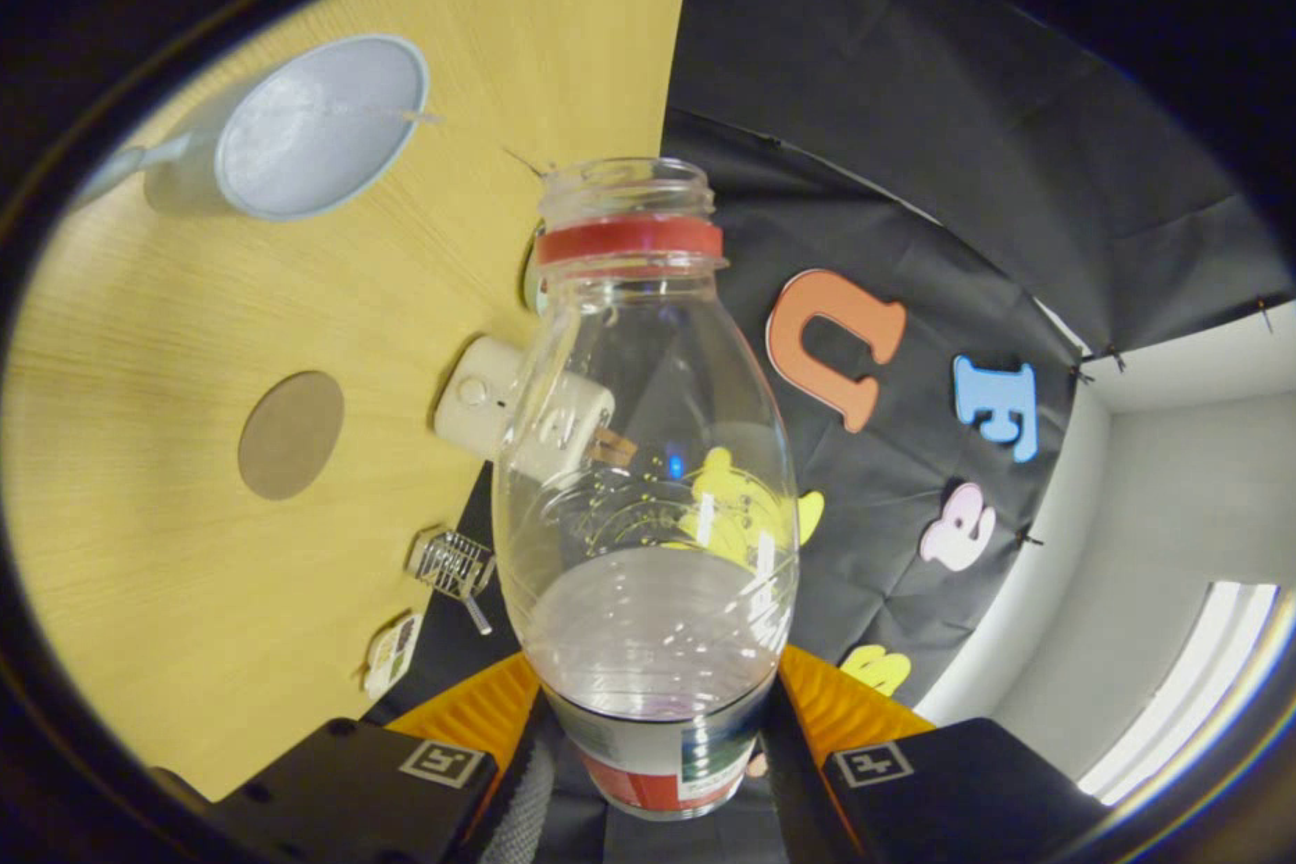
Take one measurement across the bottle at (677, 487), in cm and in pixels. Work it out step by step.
Physical span ≈ 6.0 cm
Edges: (494, 495), (794, 483)
Apparent span = √((794 − 494)² + (495 − 483)²) = 300 px
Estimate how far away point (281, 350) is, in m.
0.21
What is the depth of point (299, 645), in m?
0.33
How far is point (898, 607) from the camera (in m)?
0.97
